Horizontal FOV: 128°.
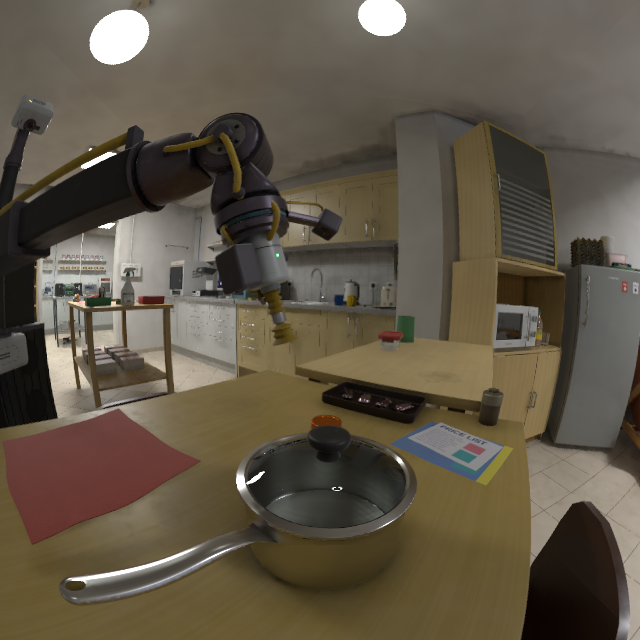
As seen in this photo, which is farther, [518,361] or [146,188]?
[518,361]

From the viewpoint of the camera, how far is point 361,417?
2.010ft

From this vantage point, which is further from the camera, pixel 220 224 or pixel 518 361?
pixel 518 361

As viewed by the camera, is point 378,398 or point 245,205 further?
point 378,398

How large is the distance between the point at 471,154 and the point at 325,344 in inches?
75.25

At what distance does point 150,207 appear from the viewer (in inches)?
9.78

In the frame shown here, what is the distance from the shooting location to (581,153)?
1494mm

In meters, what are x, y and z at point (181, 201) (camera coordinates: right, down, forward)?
(-2.302, -1.970, 4.114)

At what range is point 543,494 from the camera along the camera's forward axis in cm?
104.1

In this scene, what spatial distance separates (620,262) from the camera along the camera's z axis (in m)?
1.25

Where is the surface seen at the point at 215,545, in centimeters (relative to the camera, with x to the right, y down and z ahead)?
(-7.8, 16.8, 15.7)

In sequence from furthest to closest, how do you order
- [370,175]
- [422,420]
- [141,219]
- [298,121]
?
[141,219], [370,175], [298,121], [422,420]

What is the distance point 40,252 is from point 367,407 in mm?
695

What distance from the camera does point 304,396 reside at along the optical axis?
73.6 cm

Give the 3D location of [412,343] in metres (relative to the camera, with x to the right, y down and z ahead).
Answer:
(0.469, 0.119, 1.402)

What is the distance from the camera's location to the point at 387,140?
7.489 feet

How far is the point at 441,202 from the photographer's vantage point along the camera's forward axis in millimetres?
1758

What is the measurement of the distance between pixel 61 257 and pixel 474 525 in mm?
8378

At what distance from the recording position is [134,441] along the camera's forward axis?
41.4 cm

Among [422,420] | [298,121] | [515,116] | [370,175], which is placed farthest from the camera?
[370,175]

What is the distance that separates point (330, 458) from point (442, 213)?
6.347ft

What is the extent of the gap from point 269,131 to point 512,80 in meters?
2.04

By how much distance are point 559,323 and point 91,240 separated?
896.6 cm
